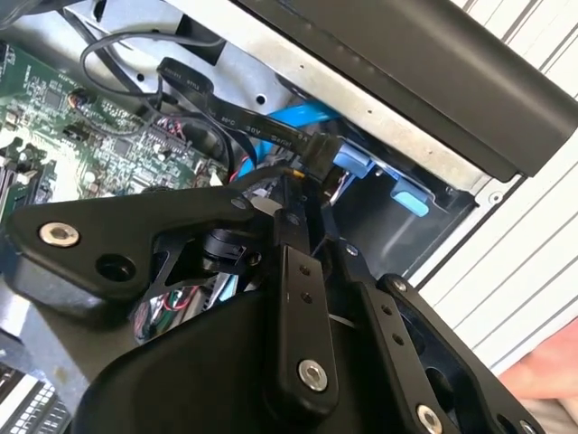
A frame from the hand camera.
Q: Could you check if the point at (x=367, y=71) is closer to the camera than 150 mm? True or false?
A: true
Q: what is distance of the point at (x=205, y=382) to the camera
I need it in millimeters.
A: about 63 mm
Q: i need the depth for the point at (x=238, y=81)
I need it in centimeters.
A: about 19 cm
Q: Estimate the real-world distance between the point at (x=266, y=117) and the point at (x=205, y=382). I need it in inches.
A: about 3 in
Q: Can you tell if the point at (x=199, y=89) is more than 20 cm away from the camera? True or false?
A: false
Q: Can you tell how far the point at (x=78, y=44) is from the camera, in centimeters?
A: about 27 cm
